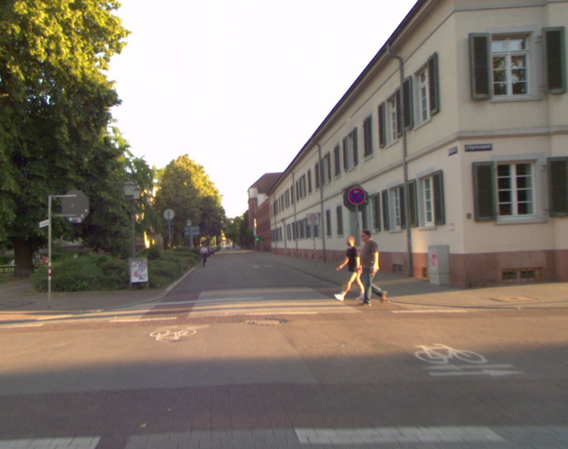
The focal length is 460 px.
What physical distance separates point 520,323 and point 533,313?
1.52 meters

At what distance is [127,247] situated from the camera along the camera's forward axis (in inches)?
935

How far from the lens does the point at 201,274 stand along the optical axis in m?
26.0

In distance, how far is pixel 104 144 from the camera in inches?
968

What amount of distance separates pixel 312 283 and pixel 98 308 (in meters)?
9.01

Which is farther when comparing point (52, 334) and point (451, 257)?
point (451, 257)

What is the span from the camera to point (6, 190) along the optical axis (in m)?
18.5

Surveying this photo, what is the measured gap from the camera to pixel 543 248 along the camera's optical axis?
13725 millimetres

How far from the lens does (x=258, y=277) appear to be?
22.2 metres

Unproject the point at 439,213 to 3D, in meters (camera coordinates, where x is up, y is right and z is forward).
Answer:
(0.29, 4.40, 14.58)

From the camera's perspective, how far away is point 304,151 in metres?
35.4

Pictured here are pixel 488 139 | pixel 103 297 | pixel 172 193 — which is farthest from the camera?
pixel 172 193

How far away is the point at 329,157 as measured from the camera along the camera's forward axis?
28.6 m

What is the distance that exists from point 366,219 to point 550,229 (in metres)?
8.78

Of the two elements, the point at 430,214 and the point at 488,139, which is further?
the point at 430,214

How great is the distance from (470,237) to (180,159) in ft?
221

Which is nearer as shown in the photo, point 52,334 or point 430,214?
point 52,334

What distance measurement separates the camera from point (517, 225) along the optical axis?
44.6ft

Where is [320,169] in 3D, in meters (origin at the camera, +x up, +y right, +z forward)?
(3.59, 2.07, 31.45)

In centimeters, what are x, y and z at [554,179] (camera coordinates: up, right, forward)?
(113, 695, 1365)

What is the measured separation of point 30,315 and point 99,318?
7.49 ft

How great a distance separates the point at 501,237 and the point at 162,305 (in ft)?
31.5

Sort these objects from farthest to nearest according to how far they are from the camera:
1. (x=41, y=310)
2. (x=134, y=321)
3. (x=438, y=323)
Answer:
(x=41, y=310) > (x=134, y=321) > (x=438, y=323)
